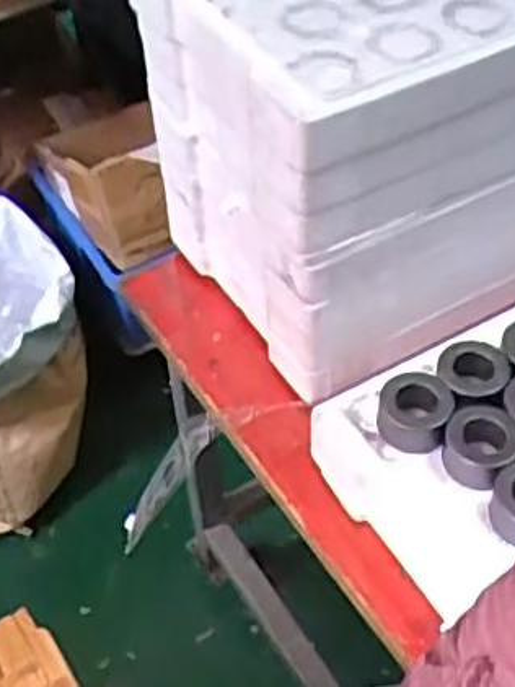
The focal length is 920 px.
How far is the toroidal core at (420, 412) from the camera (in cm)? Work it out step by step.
Edges: (415, 371), (415, 453)
True size ≈ 6.9 cm
Apparent size = 453 − 371 = 82 px
Depth = focal length × true size ÷ apparent size = 920 × 6.9 ÷ 82 = 77.4 cm
